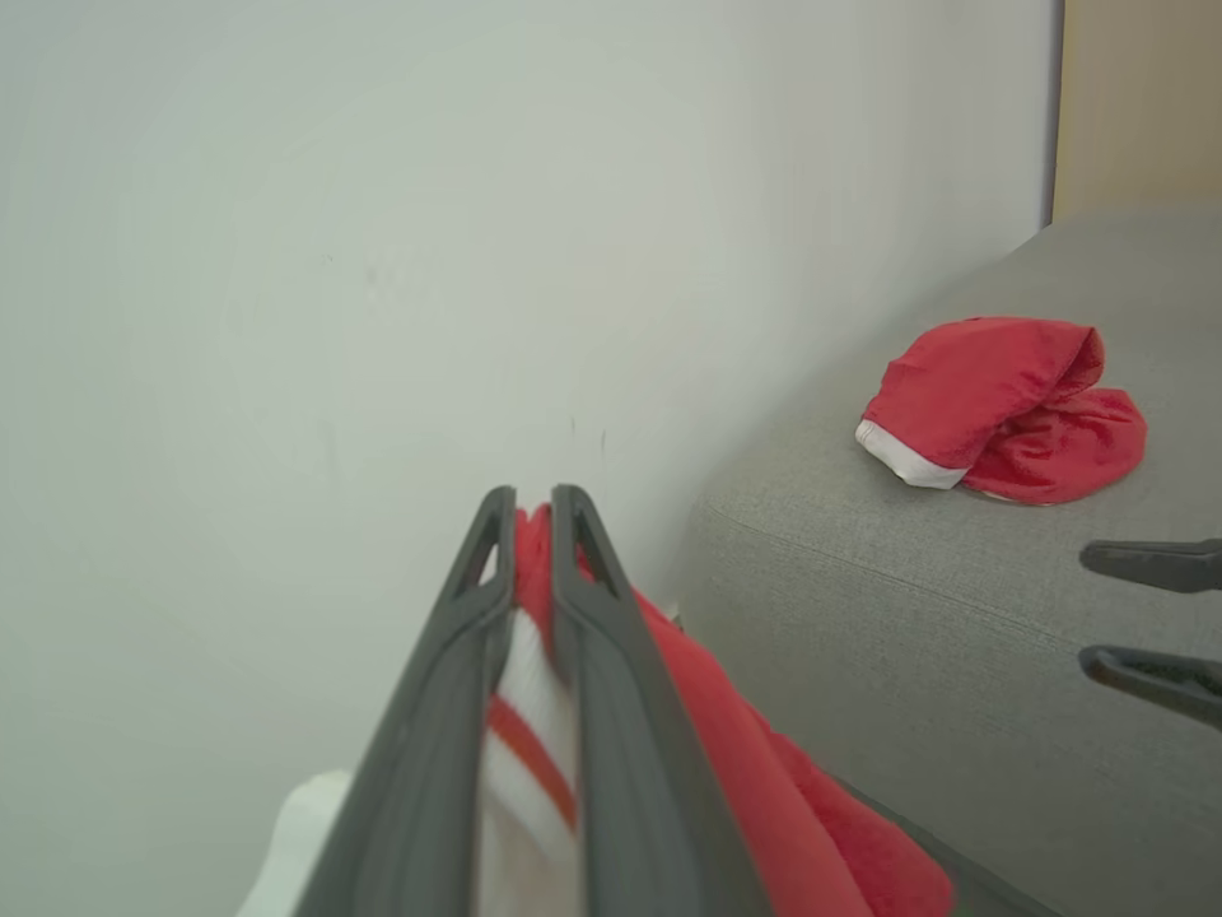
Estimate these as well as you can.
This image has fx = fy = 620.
**Question:** What's the actual width across the garment at pixel column 987, row 418? I need it in centimeters.
**Answer:** around 12.7 centimetres

**Question:** How far is the garment at pixel column 987, row 418 away from the grey seat at pixel column 896, row 606? I need it in centimeters.
**Answer:** around 14.6 centimetres

**Question:** Please report the distance between the lens and the garment at pixel column 987, row 418. I need it in centimeters.
**Answer:** around 41.9 centimetres

